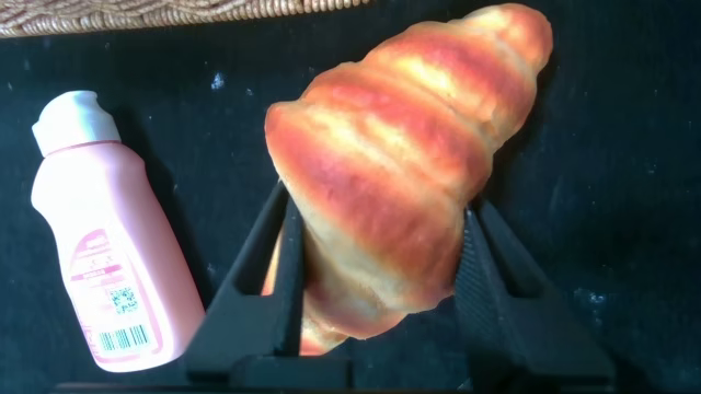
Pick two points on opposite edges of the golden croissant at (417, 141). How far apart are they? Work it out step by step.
Real size ~ 8.4 cm
Edge pixels: (399, 33), (444, 297)
Apparent size = sqrt((444 - 399)**2 + (297 - 33)**2) = 268 px
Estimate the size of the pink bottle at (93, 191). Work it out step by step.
Real size ~ 11.3 cm
Edge pixels: (57, 98), (161, 365)
Apparent size = sqrt((161 - 57)**2 + (365 - 98)**2) = 287 px
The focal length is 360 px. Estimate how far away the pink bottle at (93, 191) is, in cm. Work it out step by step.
Depth = focal length * real size / apparent size = 360 * 11.3 / 287 = 14.2 cm
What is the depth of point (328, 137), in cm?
10.0
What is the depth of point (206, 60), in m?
0.139
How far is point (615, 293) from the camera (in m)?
0.119
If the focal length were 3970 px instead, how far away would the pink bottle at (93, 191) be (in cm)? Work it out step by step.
Depth = focal length * real size / apparent size = 3970 * 11.3 / 287 = 156.3 cm
